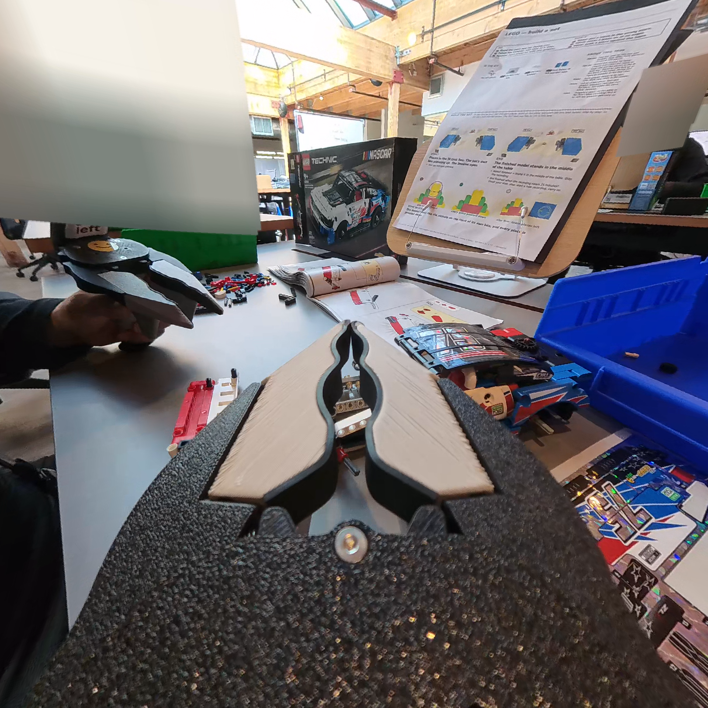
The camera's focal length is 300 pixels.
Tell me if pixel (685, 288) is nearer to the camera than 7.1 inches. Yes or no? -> No.
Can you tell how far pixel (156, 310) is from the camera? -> About 11.1 inches.
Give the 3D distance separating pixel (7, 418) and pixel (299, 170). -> About 64.6 inches.
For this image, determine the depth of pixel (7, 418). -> About 51.2 inches.
